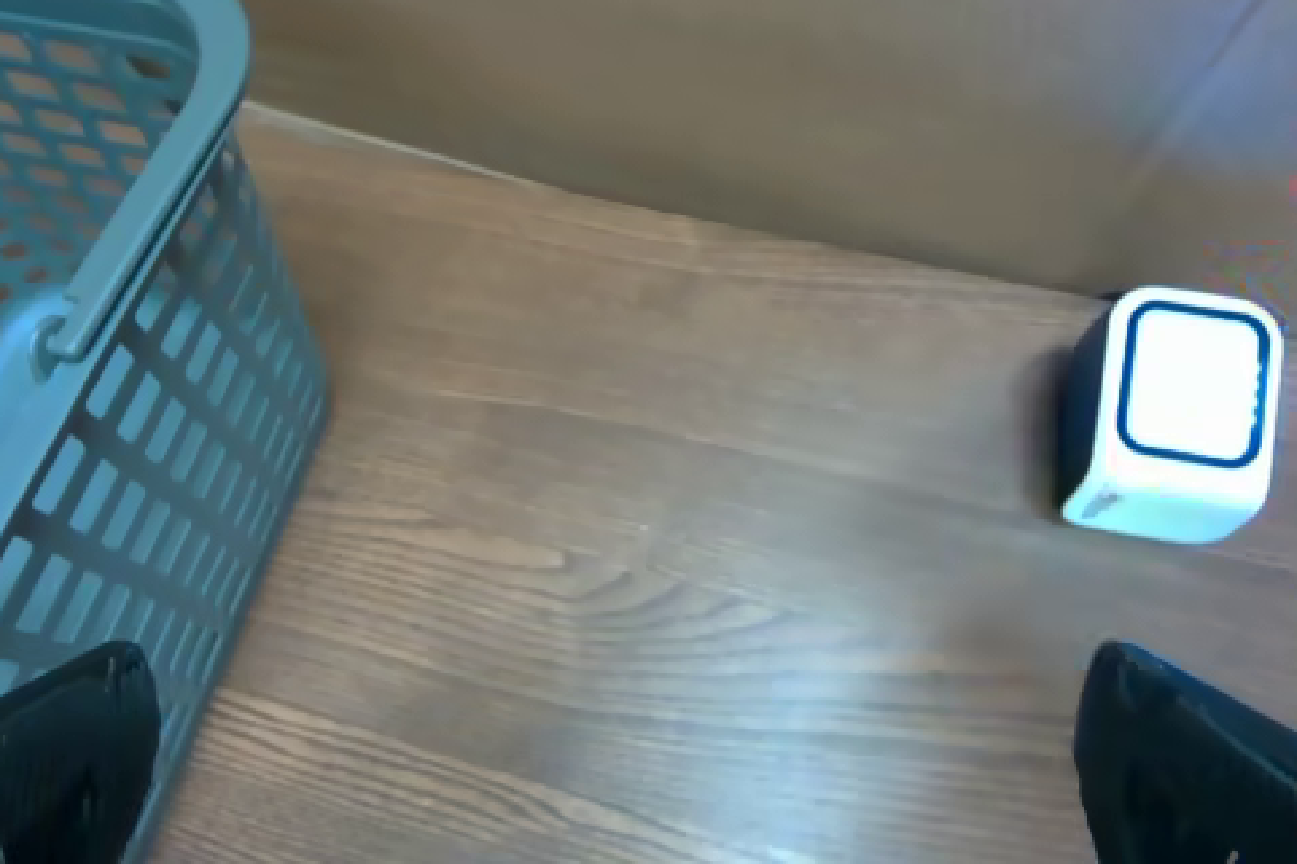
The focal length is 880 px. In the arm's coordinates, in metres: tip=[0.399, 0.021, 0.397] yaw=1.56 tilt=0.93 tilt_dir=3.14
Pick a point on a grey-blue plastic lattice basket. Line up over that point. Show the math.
Grey-blue plastic lattice basket: at (36, 367)
Going straight down, the gripper lands at: (604, 803)
Error right in the picture ≈ -0.181 m
Error up in the picture ≈ 0.116 m
Picture right, in the arm's axes = (cos(yaw), sin(yaw)) = (cos(1.56), sin(1.56)) = (0.011, 1.000)
Picture up, in the arm's axes = (-sin(yaw), cos(yaw)) = (-1.000, 0.011)
Move = error right * picture right + error up * picture up = -0.181 * (0.011, 1.000) + 0.116 * (-1.000, 0.011) = (-0.118, -0.180) m
Target = tip + move = (0.399, 0.021) + (-0.118, -0.180) = (0.281, -0.159) m
Distance to move = sqrt((-0.118)^2 + (-0.180)^2) = 0.215 m
Lined up before moving (within 0.02 m)? 0.215 >= 0.02, so no
